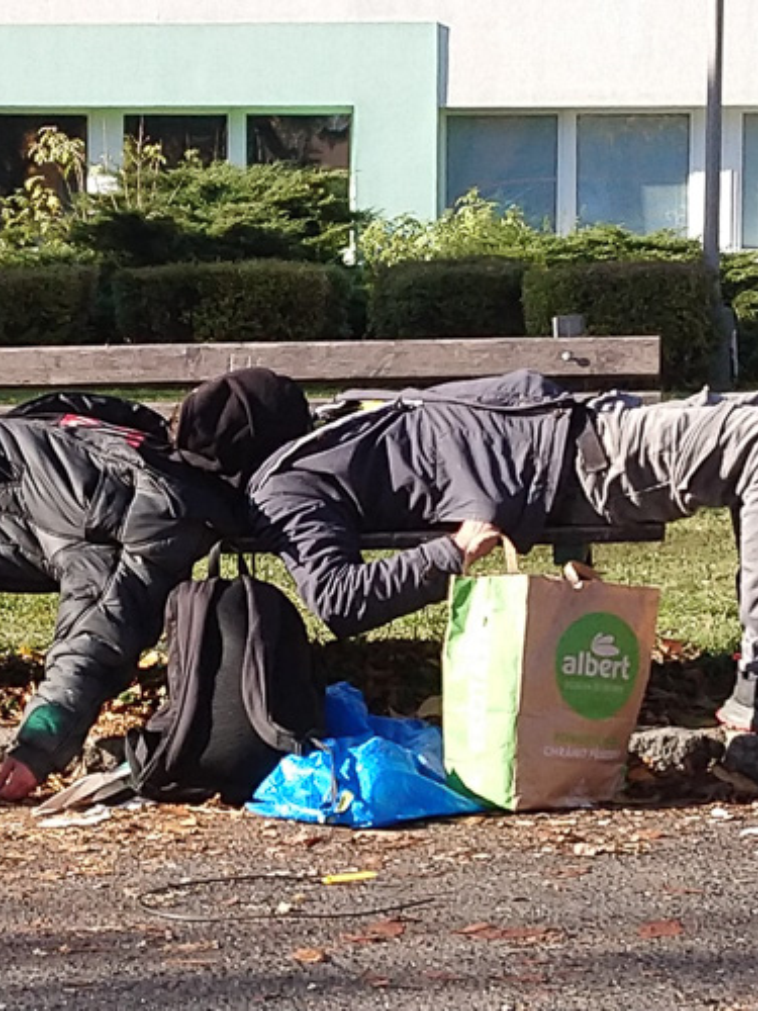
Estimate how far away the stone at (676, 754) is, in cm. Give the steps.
Edges: (629, 750), (723, 750)
Physical span ≈ 22.9 cm
Apparent span = 723 − 629 = 94 px
Focal length ≈ 2330 px
Depth = focal length × physical span ÷ apparent span = 2330 × 22.9 ÷ 94 = 567.6 cm
